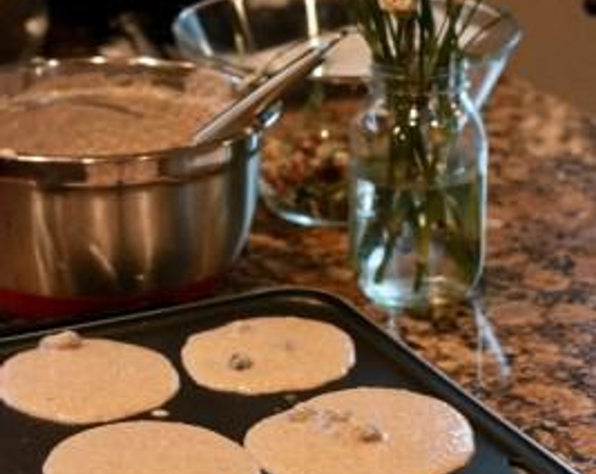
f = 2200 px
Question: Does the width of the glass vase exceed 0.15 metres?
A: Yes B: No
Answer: B

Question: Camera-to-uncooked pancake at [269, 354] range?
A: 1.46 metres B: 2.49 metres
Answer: A

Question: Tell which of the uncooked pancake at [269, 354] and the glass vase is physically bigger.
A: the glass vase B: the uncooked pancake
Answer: A

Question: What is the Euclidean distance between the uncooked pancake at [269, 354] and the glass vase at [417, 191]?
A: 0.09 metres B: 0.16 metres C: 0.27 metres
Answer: B

